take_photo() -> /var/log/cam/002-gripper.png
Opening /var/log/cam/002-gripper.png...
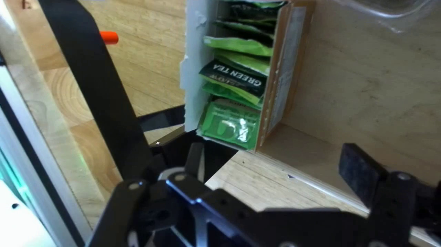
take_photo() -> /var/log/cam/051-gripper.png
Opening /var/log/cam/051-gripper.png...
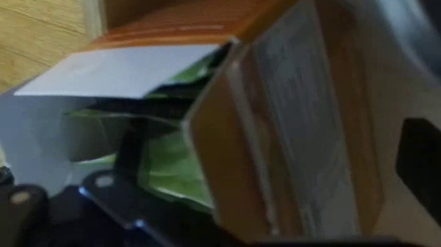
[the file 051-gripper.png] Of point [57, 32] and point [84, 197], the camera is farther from point [57, 32].
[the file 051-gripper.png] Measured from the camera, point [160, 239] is three inches away.
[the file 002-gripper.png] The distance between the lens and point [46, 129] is eleven inches.
